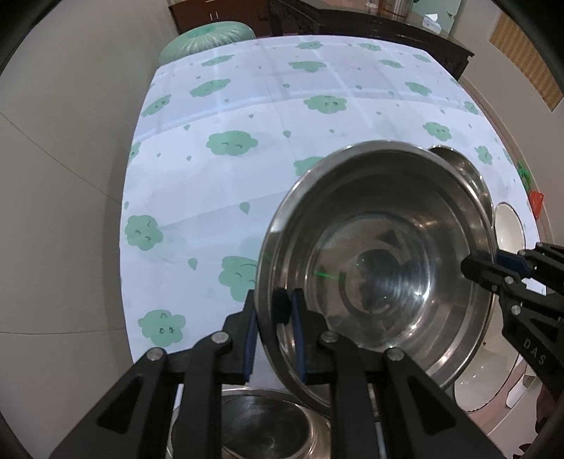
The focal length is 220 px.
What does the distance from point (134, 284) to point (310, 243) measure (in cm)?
22.0

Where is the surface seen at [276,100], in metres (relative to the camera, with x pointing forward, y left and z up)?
(0.276, -0.001, 0.213)

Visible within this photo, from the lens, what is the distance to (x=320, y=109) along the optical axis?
10.54 inches

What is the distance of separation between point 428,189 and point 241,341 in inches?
5.97

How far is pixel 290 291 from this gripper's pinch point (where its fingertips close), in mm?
13

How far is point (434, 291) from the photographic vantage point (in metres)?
0.143

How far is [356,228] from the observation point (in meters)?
0.152

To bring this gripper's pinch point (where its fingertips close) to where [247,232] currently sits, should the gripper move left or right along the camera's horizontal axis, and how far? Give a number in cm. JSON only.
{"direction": "left", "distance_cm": 3.0}

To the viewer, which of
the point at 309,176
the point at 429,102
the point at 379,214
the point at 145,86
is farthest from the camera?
the point at 145,86

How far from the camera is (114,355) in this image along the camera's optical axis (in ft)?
1.212

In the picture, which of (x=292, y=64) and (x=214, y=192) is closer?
(x=214, y=192)

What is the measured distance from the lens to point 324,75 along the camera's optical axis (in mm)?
290

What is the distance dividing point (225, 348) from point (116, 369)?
0.550 meters

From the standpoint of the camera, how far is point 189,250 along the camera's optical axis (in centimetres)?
22.8

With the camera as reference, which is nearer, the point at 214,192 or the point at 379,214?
the point at 379,214

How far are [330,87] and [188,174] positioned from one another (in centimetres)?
26.5

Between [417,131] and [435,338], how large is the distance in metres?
0.298

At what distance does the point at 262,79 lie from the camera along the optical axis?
29.2 cm

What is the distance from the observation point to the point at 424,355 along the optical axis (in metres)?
0.121

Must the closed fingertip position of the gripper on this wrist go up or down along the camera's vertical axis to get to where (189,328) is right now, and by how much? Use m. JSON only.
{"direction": "down", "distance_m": 0.061}

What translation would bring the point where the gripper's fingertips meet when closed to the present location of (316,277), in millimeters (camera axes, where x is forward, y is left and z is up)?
(18, -28, 9)

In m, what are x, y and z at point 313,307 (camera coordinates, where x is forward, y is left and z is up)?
(0.145, -0.027, -0.047)

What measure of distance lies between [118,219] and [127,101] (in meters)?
0.539

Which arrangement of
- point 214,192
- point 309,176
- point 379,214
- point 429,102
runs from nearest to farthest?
1. point 309,176
2. point 379,214
3. point 214,192
4. point 429,102

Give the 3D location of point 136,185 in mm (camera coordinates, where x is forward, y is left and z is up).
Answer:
(255, 200, 79)

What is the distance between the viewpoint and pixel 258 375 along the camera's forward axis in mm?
193

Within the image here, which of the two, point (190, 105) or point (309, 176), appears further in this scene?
point (190, 105)
